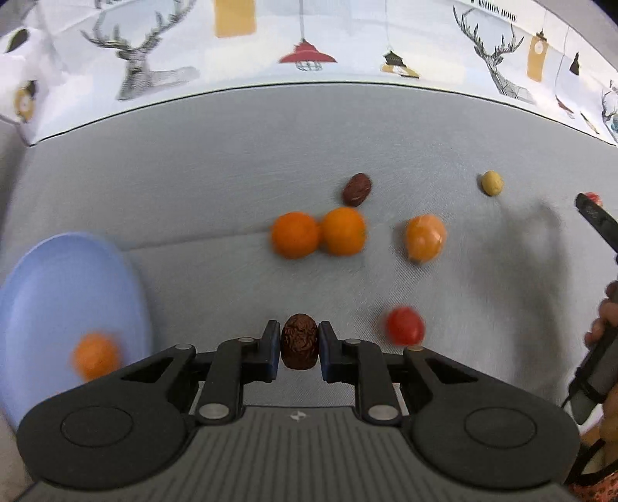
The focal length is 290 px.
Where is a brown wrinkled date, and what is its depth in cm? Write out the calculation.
Position in the image: (299, 340)
Edge pixels: (300, 313), (300, 370)
Span in pixels = 370 - 313 = 57 px
Actual span ~ 2.8 cm
Distance = focal length * actual span / span in pixels = 290 * 2.8 / 57 = 14.2 cm
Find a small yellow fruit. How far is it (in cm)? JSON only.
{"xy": [491, 182], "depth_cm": 25.2}
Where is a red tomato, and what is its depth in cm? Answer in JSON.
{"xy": [404, 325], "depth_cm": 18.4}
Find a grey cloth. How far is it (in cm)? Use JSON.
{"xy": [193, 162], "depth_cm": 25.5}
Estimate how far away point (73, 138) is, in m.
0.266
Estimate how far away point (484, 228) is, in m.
0.244
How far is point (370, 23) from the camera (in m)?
0.323
